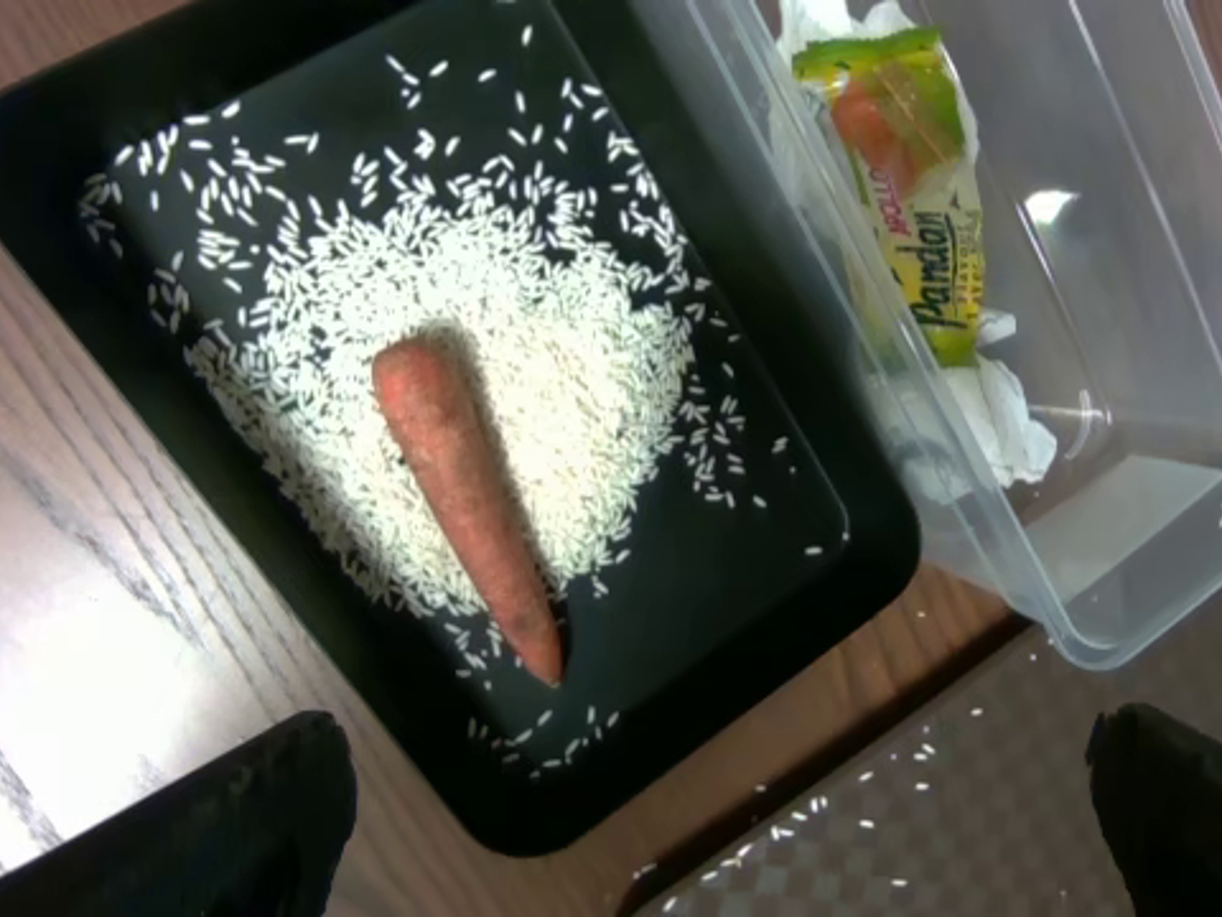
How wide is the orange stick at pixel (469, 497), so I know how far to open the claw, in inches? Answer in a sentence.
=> My estimate is 0.9 inches.
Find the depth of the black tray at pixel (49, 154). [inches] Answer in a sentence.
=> It's roughly 9.4 inches from the lens.
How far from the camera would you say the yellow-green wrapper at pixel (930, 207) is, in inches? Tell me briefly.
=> About 11.4 inches.
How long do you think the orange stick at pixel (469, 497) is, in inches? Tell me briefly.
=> Estimated 4.7 inches.
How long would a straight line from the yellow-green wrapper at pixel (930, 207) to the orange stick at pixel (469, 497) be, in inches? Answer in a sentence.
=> It comes to 7.3 inches.
